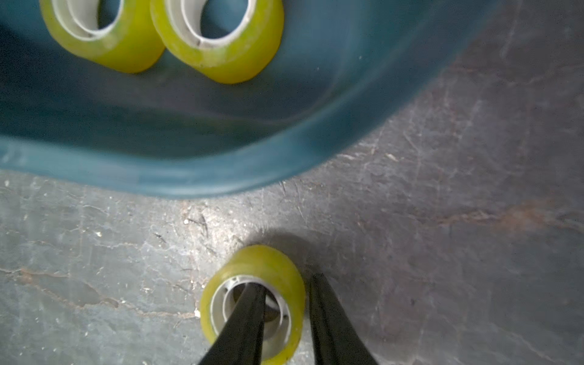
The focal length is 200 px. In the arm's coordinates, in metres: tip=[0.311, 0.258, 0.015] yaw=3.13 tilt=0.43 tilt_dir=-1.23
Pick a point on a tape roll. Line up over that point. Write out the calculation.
Tape roll: pixel (232, 57)
Going straight down, the gripper lands at: (288, 294)
Offset right in the picture ≈ -0.020 m
Offset up in the picture ≈ 0.095 m
Picture right, in the arm's axes = (cos(yaw), sin(yaw)) = (cos(3.13), sin(3.13)) = (-1.000, 0.012)
Picture up, in the arm's axes = (-sin(yaw), cos(yaw)) = (-0.012, -1.000)
Move = offset right × picture right + offset up × picture up = -0.020 × (-1.000, 0.012) + 0.095 × (-0.012, -1.000) = (0.019, -0.095) m
Target = tip + move = (0.311, 0.258) + (0.019, -0.095) = (0.330, 0.163) m
Distance to move = √(0.019² + (-0.095)²) = 0.097 m
Lined up before moving (within 0.02 m)? 0.097 ≥ 0.02, so no
